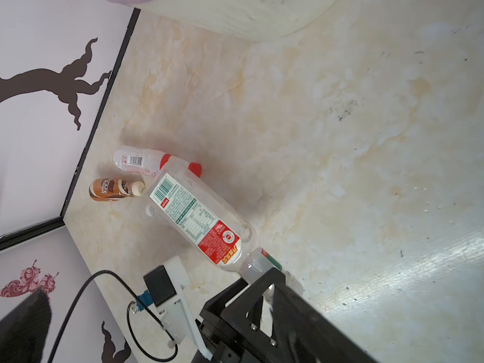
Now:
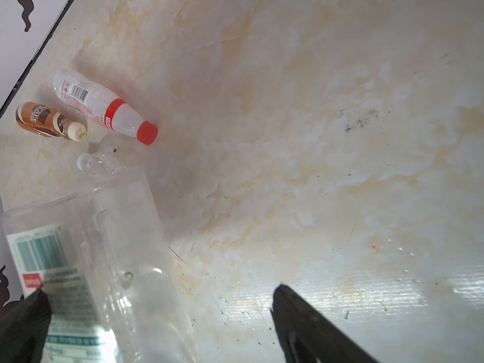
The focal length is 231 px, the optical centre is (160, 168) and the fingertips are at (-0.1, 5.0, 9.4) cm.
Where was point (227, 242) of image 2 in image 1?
[286, 231]
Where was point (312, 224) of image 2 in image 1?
[344, 193]
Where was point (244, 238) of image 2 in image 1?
[298, 222]
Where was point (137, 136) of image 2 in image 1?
[188, 176]
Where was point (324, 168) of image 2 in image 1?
[335, 151]
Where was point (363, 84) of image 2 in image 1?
[338, 86]
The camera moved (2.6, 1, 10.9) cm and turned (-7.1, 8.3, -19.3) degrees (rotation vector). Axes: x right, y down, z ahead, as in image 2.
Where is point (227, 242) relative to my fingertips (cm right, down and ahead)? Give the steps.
Match in image 1: (286, 231)
Lens distortion: small
Corrected for the turn = (286, 231) rotated by (7.1, -8.3, 19.3) degrees = (222, 228)
Shift in y = 228 - 242 = -14 px
Pixels from centre = 228 - 168 = 60 px
Depth = (focal length * move down - pixels from centre * move ahead) / shift = (231 * 1 - 60 * 10.9) / (-14) = (231 - 654) / (-14) = -423 / (-14) = 30.2 cm
Right of the camera ~ 8.8 cm
Down from the camera ~ 9.2 cm
From the fingertips = (right, down, depth) - fingertips = (8.8, 9.2, 30.2) - (-0.1, 5.0, 9.4) = (8.9, 4.2, 20.8) cm
Would the fingertips close on that exact spot? no
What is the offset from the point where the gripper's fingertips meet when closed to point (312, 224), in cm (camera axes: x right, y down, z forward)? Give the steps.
Match in image 1: (344, 193)
Lens distortion: small
Corrected for the turn = (344, 193) rotated by (7.1, -8.3, 19.3) degrees = (281, 211)
Shift in x = 281 - 312 = -31 px
Pixels from centre = 281 - 160 = 121 px
Depth = (focal length * move right - pixels from centre * move ahead) / shift = (231 * 2.6 - 121 * 10.9) / (-31) = (600.6 - 1318.9) / (-31) = -718.3 / (-31) = 23.2 cm
Right of the camera ~ 15.4 cm
Down from the camera ~ 5.3 cm
From the fingertips = (right, down, depth) - fingertips = (15.4, 5.3, 23.2) - (-0.1, 5.0, 9.4) = (15.5, 0.3, 13.8) cm
Would the fingertips close on that exact spot? no
